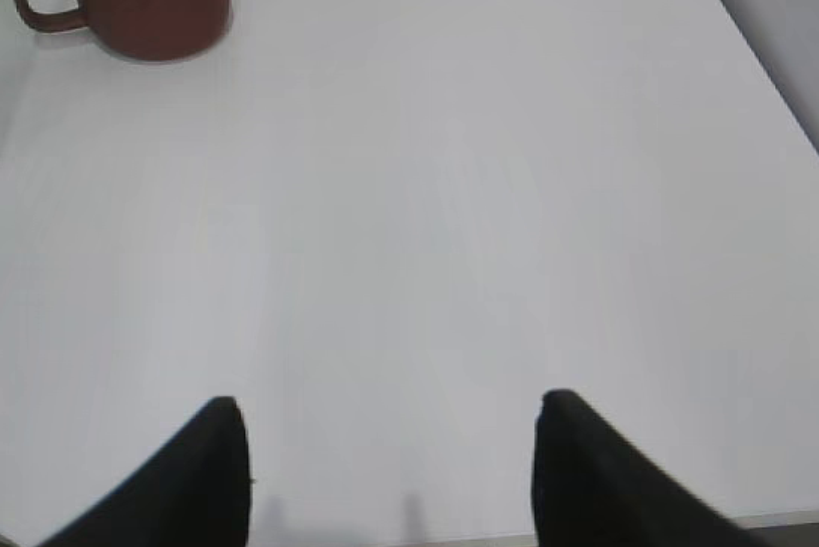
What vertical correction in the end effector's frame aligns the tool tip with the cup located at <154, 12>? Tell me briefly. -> Go 4.8 centimetres up.
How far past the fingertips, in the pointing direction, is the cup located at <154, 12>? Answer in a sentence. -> In the pointing direction, the distance still to close between the jaws and the cup located at <154, 12> is 32.1 centimetres.
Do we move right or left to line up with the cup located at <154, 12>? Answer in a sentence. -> Aligning the TCP with the cup located at <154, 12> requires a shift to the left.
